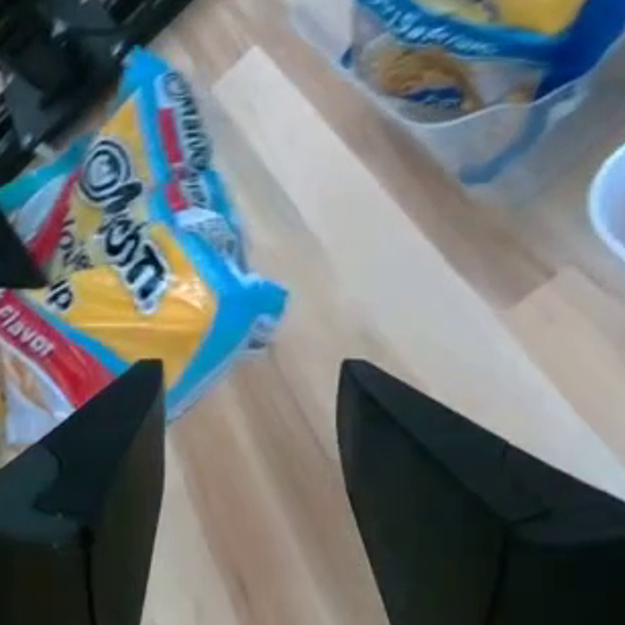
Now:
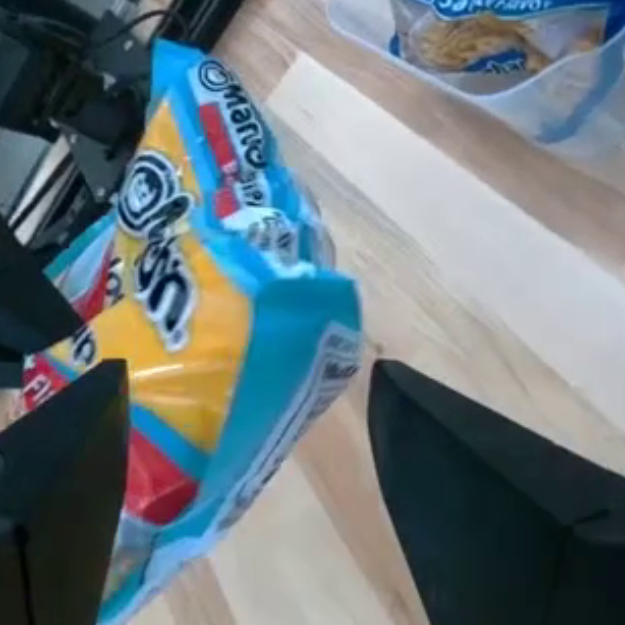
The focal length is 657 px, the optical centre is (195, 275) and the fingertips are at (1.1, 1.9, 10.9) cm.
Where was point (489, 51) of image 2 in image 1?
[432, 85]
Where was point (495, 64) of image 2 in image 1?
[435, 98]
